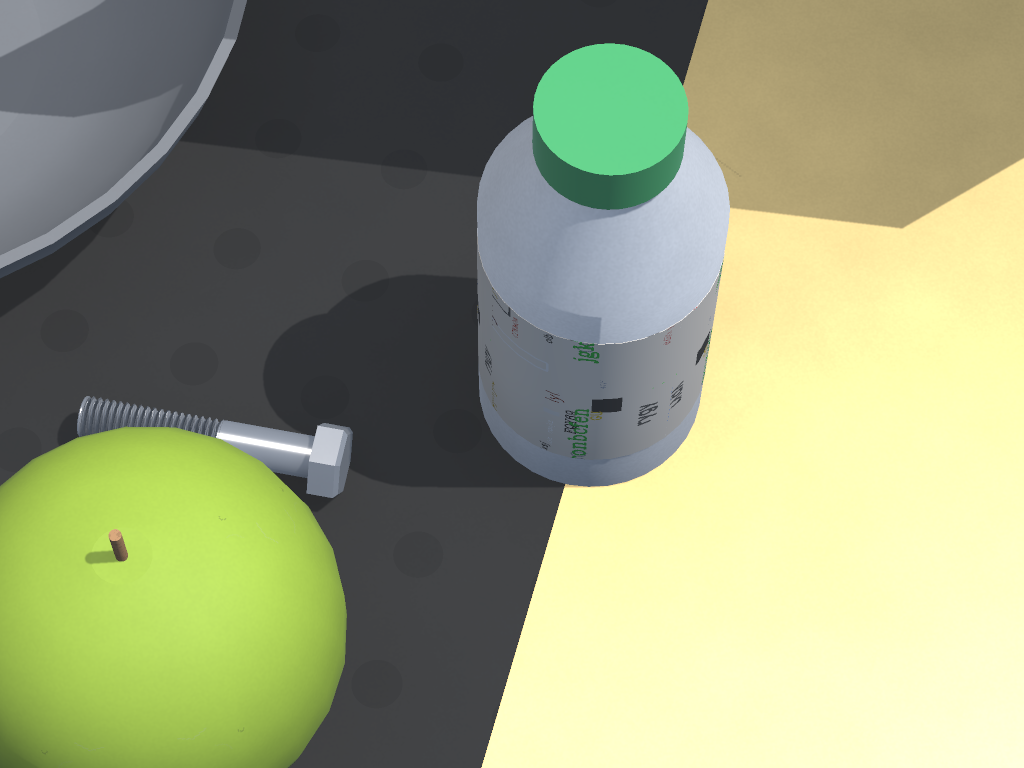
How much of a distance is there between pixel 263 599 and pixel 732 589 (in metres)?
0.125

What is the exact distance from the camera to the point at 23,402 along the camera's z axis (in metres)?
0.608

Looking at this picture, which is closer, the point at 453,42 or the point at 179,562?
the point at 179,562

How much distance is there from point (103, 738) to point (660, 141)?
158mm

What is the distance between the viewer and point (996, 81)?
2.132ft

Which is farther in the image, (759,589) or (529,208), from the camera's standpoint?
(759,589)

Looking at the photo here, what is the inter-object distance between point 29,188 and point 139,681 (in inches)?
6.55

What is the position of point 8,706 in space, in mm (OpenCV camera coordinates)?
(-98, 63, 509)

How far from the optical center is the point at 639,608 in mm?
587

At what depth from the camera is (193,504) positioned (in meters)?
0.515

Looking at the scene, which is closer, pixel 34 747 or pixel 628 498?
pixel 34 747

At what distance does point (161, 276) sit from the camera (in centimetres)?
62.3

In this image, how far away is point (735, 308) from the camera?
621 millimetres

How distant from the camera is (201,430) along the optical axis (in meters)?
0.592

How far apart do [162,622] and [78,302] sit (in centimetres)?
13.8

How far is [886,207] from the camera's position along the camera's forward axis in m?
0.633

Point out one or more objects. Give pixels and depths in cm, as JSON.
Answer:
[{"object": "bolt", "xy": [262, 443], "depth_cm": 59.0}]

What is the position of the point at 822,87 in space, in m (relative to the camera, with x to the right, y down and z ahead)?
(0.077, -0.074, 0.649)
